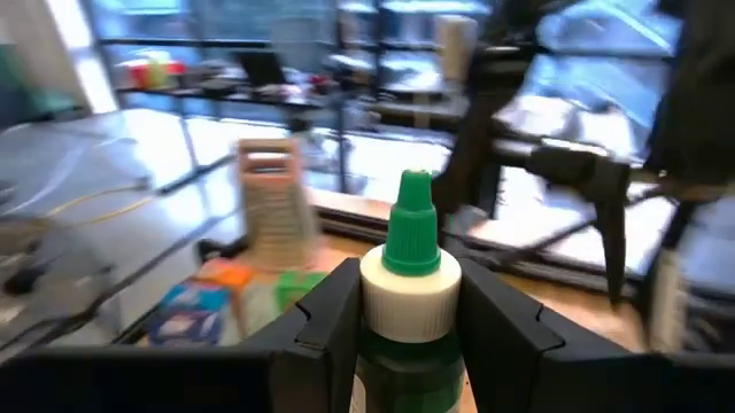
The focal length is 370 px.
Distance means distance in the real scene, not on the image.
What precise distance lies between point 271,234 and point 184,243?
1787 mm

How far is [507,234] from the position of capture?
767 mm

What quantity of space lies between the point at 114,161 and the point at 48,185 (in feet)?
1.714

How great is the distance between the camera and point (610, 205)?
0.239 m

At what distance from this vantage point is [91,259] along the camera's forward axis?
1515 millimetres

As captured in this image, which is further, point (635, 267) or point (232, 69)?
point (232, 69)

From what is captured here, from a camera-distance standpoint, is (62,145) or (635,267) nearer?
(635,267)

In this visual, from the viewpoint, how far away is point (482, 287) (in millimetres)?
84

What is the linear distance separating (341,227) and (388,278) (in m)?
0.727

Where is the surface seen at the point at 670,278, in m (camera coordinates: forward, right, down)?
(0.546, 0.444, 0.101)

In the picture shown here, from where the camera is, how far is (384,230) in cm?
81.2

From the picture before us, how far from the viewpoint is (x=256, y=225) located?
67.1 cm

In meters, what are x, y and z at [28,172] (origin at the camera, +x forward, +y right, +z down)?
(2.990, -2.789, -0.306)

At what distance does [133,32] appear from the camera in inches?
149.41

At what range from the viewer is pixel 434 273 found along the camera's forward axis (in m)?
0.092

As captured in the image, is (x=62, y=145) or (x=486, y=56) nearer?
(x=486, y=56)

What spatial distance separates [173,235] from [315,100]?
1.209m
